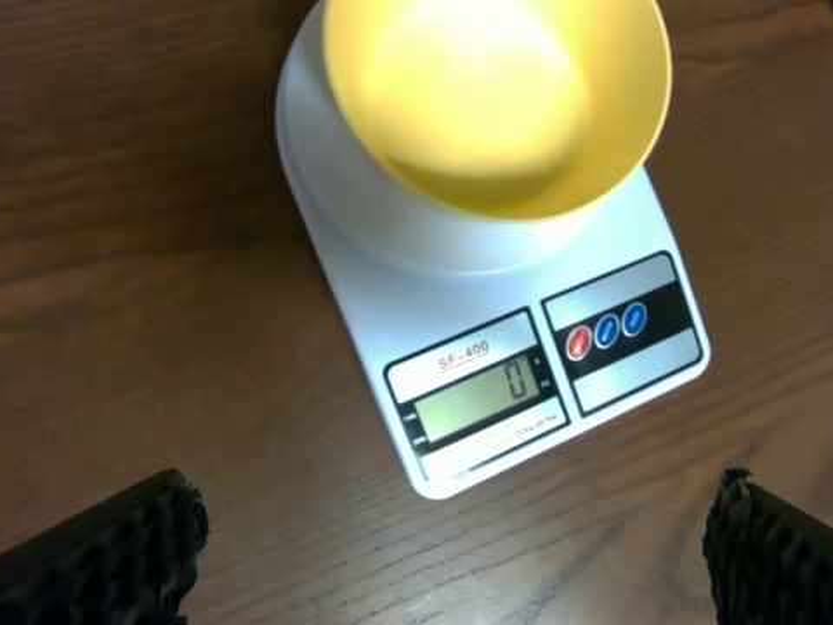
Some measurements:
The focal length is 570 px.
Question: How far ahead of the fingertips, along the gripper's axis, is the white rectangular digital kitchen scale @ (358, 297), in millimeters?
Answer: 136

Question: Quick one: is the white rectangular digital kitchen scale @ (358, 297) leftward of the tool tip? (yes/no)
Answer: Yes

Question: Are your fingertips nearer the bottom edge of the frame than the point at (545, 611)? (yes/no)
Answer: No

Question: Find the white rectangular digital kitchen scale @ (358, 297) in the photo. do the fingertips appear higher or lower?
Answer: Lower

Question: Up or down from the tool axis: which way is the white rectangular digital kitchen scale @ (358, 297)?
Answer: down

